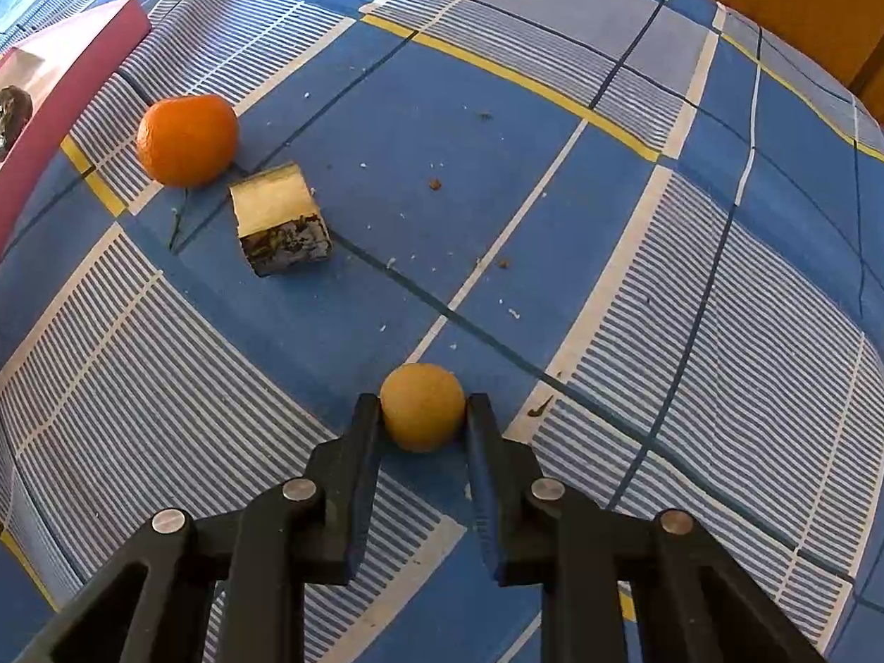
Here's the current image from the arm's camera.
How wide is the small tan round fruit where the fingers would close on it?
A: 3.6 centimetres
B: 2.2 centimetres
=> B
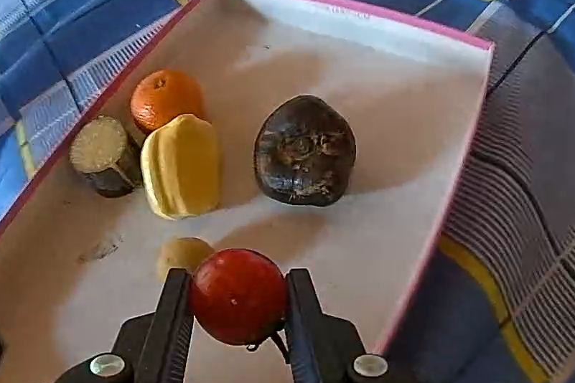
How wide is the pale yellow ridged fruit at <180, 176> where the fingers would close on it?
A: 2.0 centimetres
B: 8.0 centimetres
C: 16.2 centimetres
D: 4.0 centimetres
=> D
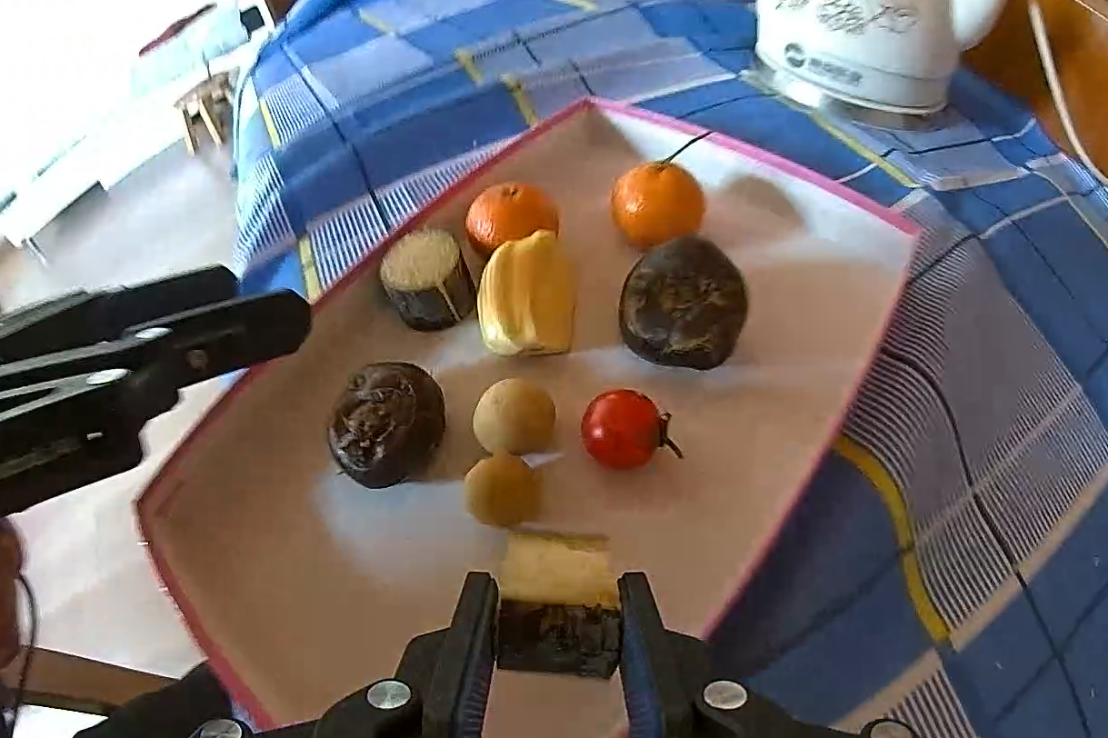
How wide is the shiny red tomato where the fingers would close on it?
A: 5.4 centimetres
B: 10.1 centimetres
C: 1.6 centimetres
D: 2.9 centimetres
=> D
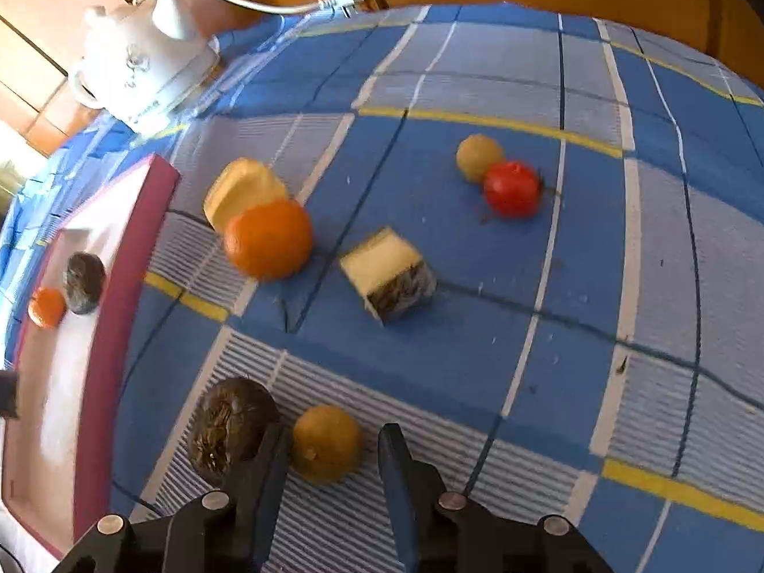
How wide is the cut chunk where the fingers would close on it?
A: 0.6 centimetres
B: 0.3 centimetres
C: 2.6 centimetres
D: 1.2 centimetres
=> C
